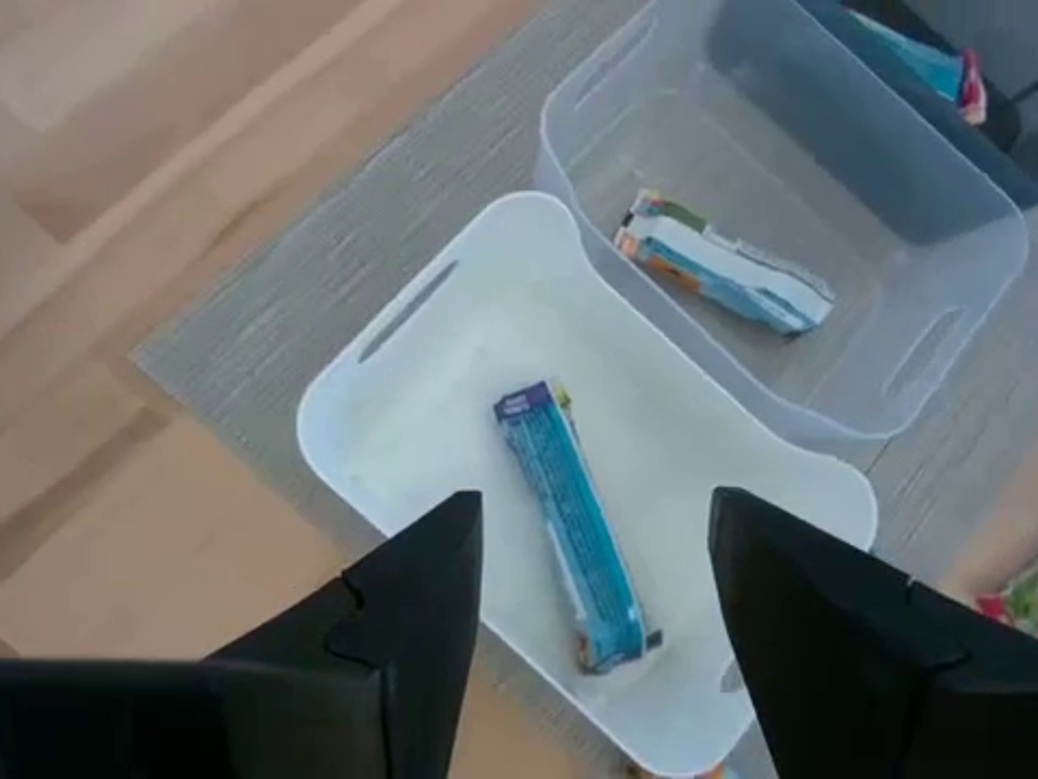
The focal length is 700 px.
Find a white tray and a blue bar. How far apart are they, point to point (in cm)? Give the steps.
White tray: at (396, 412), depth ≈ 32.6 cm
Blue bar: at (574, 531), depth ≈ 31.6 cm
Gap across the image ≈ 9.7 cm
Depth gap = 32.6 - 31.6 = 1.0 cm
Distance = √(gap across the image² + depth gap²) = √(9.7² + 1.0²) = 9.8 cm
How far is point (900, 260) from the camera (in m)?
0.39
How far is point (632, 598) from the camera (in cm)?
31.4
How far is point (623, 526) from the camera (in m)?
0.34
